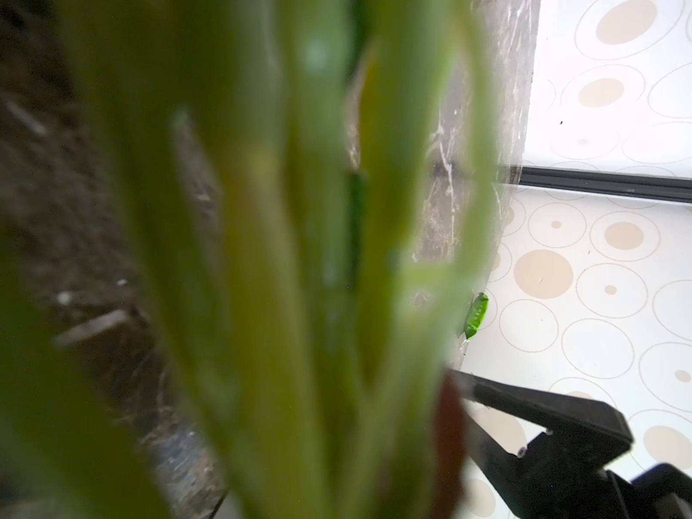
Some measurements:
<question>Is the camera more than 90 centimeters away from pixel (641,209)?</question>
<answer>nope</answer>
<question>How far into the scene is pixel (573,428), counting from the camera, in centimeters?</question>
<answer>13.1 centimeters, roughly.</answer>
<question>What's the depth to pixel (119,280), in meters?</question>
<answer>0.057 meters or so.</answer>
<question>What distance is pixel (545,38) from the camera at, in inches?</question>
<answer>18.3 inches or so.</answer>
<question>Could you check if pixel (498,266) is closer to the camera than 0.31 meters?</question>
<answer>nope</answer>
